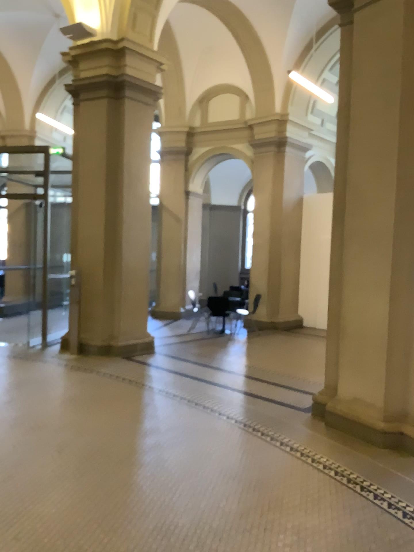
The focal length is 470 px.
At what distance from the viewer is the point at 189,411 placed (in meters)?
4.69

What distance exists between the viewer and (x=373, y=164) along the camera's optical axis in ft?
13.5

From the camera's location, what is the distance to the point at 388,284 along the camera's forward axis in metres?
3.90

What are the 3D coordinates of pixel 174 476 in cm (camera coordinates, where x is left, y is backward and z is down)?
(23, -333, 148)

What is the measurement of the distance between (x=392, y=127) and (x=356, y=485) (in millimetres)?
2860

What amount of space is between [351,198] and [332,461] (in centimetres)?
230

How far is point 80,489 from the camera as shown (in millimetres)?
3113

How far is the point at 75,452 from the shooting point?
145 inches

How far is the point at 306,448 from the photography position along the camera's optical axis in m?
3.90

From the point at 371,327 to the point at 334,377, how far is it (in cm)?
69

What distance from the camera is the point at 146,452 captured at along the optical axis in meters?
3.70

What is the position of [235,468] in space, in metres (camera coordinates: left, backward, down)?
(-0.22, -3.51, 1.49)

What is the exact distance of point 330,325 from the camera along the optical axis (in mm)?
4492

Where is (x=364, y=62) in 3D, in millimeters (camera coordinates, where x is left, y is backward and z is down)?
(-1433, -4219, -1878)

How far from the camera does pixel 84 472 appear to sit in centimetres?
335

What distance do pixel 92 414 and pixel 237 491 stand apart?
1896 millimetres
